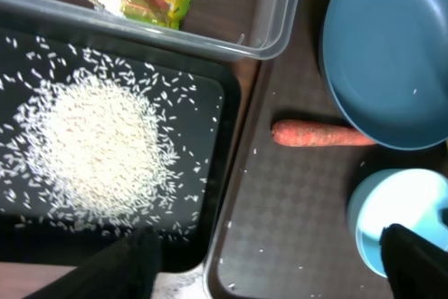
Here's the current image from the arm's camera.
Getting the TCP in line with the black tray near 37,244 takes two hundred millimetres to the left and one hundred twenty-three millimetres down.
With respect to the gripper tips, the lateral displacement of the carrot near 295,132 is twenty-seven millimetres to the right.
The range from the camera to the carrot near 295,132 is two hundred eighty-seven millimetres.
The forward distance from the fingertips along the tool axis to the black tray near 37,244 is one hundred fourteen millimetres.
